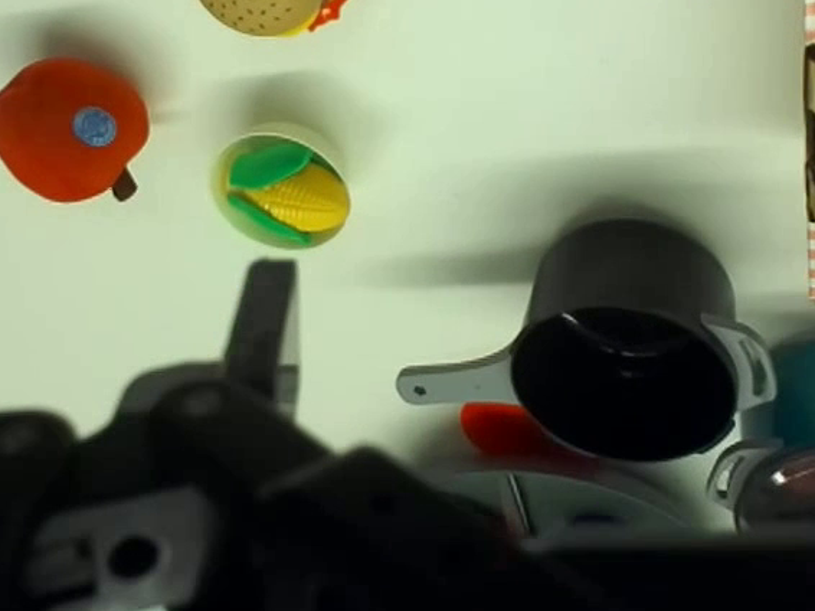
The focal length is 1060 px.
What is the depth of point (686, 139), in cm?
54.7
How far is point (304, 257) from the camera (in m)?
0.661
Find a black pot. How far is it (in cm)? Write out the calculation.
Location: (634, 369)
Edge pixels: (531, 294), (668, 458)
Apparent span = sqrt((668 - 531)^2 + (458 - 294)^2) = 214 px
Actual span ≈ 11.9 cm
Distance from the camera = focal length * actual span / apparent span = 1060 * 11.9 / 214 = 58.9 cm
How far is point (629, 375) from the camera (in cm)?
60.8
